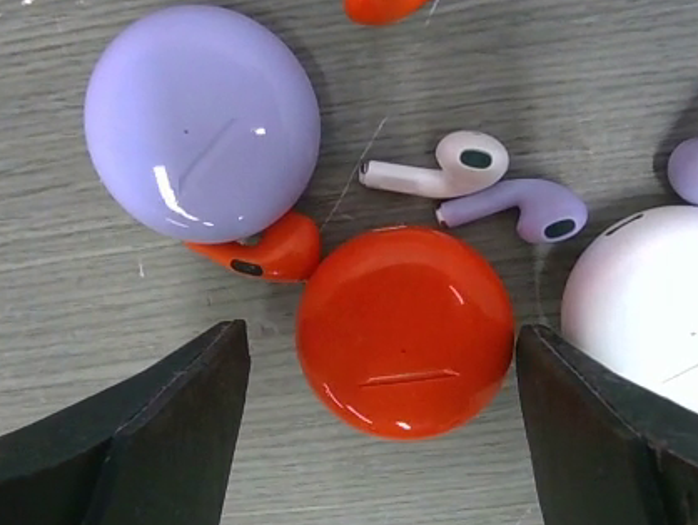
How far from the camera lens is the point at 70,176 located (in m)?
0.160

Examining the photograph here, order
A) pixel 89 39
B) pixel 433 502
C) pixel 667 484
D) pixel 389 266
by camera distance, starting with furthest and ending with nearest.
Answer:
pixel 433 502
pixel 89 39
pixel 389 266
pixel 667 484

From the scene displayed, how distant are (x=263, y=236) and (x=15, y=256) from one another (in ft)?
0.214

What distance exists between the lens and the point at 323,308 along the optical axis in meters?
0.132

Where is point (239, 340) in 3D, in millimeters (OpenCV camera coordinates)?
(-24, 17, 148)

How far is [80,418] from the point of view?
0.092 metres

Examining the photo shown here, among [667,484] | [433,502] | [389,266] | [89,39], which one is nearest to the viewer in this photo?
[667,484]

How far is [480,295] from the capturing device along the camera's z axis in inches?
5.19

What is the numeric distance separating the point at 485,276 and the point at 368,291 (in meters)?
0.025

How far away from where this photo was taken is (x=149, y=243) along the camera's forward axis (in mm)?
162

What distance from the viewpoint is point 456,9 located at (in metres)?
0.141

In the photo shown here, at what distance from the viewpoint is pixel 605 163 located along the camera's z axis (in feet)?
0.479

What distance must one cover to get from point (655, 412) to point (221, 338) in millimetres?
82

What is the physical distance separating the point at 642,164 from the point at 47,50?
0.453 ft

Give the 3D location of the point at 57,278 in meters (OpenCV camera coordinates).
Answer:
(-0.072, 0.004, 0.167)

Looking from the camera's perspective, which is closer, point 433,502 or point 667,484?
point 667,484

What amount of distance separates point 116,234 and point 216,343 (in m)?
0.050

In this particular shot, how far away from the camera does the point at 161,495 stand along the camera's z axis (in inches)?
3.84

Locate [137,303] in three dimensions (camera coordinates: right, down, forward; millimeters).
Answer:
(-52, 10, 167)

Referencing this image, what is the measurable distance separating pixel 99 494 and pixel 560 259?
0.112 meters

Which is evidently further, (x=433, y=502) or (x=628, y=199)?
(x=433, y=502)

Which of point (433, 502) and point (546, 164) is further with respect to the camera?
point (433, 502)

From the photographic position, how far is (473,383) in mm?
132
